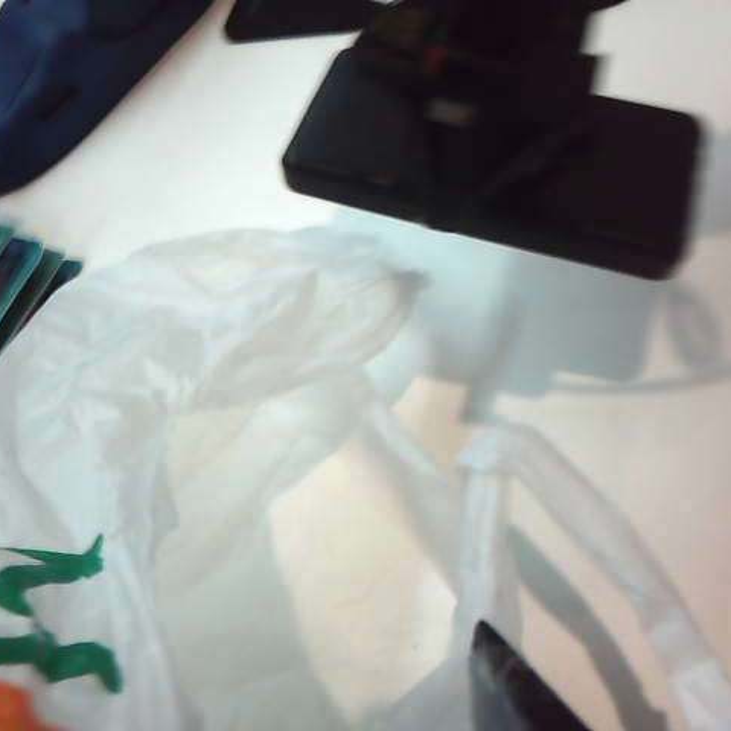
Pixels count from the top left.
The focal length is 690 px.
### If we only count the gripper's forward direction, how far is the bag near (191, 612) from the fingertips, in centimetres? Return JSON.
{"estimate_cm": 16.7}

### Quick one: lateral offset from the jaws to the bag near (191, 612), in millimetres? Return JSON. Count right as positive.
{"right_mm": -40}

